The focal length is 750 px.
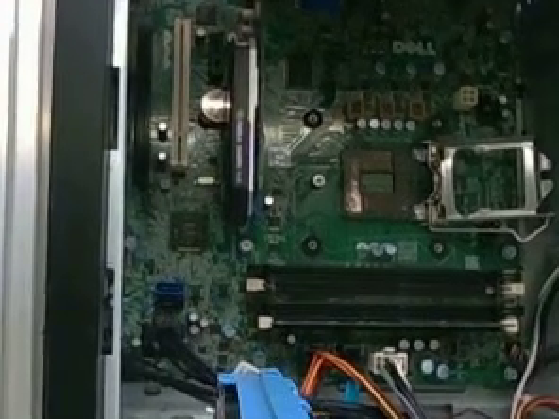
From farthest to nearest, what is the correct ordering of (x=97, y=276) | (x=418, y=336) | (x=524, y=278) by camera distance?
(x=524, y=278), (x=418, y=336), (x=97, y=276)

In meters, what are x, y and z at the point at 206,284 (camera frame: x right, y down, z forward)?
(-0.041, 0.043, 0.423)

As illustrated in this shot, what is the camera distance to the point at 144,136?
43.1 centimetres

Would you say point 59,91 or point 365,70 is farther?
point 365,70

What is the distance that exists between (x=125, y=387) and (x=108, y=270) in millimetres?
164

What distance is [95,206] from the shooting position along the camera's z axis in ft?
0.882

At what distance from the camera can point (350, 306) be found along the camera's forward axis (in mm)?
423

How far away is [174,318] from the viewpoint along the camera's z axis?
16.32 inches

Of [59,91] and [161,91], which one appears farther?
[161,91]

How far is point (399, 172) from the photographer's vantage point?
0.448 meters

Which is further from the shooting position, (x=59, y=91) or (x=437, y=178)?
(x=437, y=178)

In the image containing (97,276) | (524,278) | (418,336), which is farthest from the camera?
(524,278)

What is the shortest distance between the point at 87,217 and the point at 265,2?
23.3cm

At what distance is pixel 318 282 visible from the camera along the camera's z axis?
0.426 m

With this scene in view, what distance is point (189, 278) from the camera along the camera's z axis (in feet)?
1.386

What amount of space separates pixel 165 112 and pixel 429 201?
0.529 feet

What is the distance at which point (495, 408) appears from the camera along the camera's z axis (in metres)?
0.437

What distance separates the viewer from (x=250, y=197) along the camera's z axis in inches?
14.45

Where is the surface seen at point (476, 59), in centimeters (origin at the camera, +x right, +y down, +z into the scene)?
(11.8, -8.9, 46.8)

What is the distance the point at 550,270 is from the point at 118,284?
11.36 inches

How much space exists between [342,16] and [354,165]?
0.297ft

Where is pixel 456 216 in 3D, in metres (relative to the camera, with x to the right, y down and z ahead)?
(0.101, 0.004, 0.439)

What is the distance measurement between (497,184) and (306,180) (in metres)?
0.110
